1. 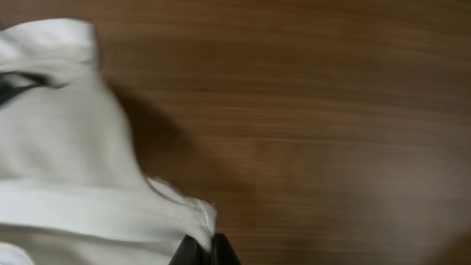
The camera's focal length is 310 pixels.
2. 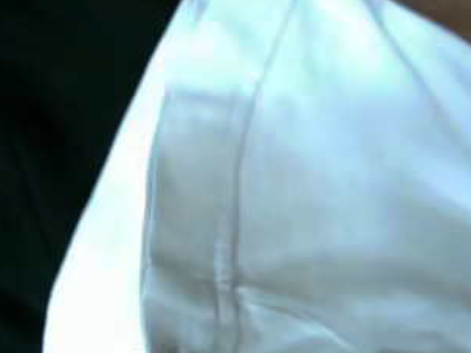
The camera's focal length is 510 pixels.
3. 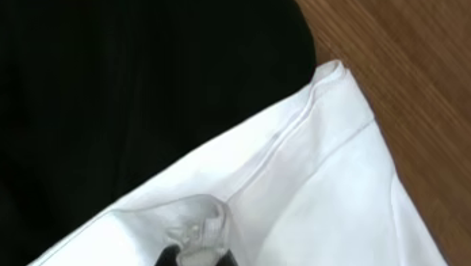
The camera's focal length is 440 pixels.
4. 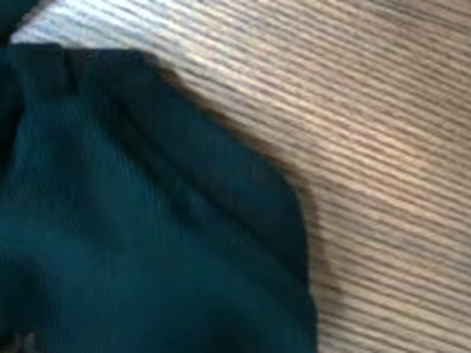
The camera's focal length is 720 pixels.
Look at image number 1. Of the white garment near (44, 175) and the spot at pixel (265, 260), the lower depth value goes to the white garment near (44, 175).
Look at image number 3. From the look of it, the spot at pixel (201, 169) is 6.2 inches from the camera.
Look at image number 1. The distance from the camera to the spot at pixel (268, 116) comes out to 12.5 inches.
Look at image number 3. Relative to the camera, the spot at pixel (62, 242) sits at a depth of 5.4 inches.
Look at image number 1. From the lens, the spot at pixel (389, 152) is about 13.4 inches away.
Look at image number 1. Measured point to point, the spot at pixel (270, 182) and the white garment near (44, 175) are 7.8 inches apart.
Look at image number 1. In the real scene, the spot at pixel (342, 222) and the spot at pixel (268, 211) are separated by 3.0 inches, point to point.
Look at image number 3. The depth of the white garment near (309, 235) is 7.0 inches.
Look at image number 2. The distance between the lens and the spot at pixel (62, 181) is 6.5 inches.
